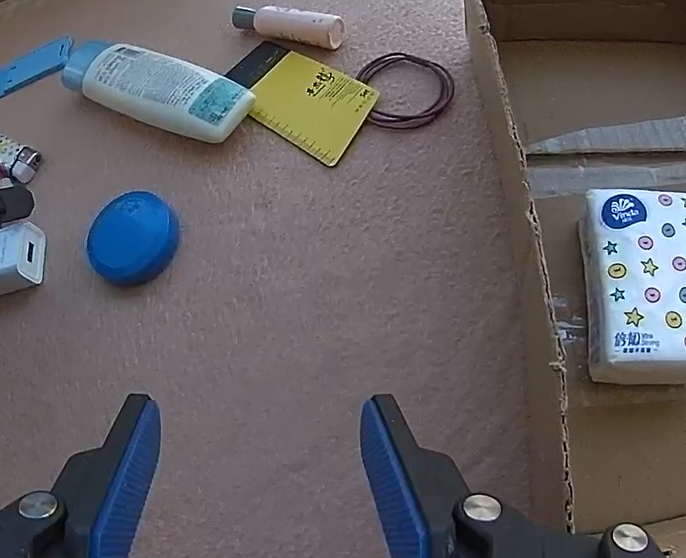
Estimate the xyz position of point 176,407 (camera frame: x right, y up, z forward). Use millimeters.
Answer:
(-73, -58, 216)

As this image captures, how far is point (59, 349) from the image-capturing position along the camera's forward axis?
0.777 feet

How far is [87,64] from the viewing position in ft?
0.906

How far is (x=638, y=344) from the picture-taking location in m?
0.159

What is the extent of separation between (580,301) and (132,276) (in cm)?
20.3

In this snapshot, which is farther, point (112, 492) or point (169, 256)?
point (169, 256)

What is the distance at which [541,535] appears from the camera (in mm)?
76

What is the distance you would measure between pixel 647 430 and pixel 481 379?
0.248 feet

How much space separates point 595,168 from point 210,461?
0.714 feet

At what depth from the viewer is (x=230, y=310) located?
9.04 inches

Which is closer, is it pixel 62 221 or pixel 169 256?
pixel 169 256

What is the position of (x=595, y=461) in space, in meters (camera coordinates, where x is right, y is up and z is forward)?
(0.102, -0.070, 0.178)

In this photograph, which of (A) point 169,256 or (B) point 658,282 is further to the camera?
(A) point 169,256

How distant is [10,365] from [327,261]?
0.183 metres

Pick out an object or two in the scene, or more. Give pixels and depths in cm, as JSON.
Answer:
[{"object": "table", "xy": [298, 363], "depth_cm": 21.6}, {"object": "adapter", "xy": [3, 260], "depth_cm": 23.8}, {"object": "tissue pack", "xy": [654, 283], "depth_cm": 16.6}, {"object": "cardboard box", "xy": [516, 161], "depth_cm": 17.0}]

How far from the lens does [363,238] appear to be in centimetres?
23.2

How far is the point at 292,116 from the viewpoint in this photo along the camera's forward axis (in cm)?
26.2

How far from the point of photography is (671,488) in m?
0.165
